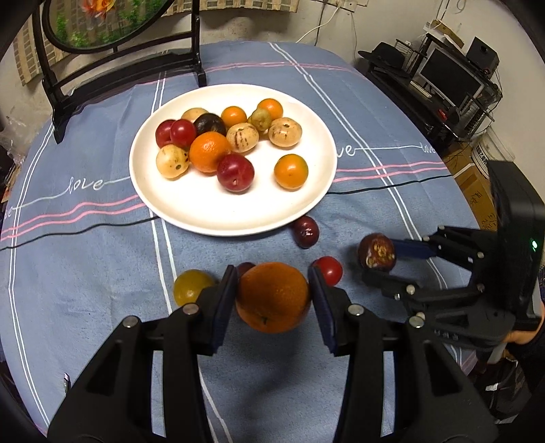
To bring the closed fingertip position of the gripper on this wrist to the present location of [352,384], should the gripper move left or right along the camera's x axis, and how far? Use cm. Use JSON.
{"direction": "right", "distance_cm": 2.3}

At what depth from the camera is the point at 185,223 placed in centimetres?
17.4

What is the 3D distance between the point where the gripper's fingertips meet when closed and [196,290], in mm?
67

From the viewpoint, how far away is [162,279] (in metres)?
0.176

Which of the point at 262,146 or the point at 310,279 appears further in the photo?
the point at 262,146

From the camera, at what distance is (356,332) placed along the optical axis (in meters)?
0.066

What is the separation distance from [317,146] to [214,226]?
0.559 ft

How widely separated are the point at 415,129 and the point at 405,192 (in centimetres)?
22.5

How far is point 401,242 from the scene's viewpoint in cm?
17.3

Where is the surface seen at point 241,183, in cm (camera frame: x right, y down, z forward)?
(-3.1, -3.2, 20.7)

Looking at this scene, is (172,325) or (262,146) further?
(262,146)

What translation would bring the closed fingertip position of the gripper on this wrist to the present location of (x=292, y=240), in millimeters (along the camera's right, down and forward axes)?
(21, -9, 85)

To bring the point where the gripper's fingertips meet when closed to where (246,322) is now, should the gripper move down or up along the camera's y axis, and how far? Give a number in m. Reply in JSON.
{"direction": "down", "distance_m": 0.025}

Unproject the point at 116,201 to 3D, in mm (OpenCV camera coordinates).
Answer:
(-190, -18, 203)

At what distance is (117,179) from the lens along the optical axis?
21.8cm

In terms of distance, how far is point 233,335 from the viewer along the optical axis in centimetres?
16.3

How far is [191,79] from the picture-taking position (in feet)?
1.140

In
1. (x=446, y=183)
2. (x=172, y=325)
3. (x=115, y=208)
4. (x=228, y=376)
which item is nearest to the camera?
(x=172, y=325)

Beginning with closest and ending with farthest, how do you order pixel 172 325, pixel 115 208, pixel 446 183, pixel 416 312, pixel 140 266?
pixel 172 325
pixel 416 312
pixel 140 266
pixel 115 208
pixel 446 183

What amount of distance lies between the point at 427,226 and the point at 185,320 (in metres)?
0.322

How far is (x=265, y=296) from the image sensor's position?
0.101 m

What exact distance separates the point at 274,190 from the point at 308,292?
14.6cm

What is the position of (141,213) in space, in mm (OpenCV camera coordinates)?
(-146, -3, 202)

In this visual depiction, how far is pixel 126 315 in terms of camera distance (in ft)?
0.490

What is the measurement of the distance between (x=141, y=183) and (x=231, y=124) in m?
0.134

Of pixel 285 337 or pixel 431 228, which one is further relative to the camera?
pixel 431 228

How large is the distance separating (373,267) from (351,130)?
0.243m
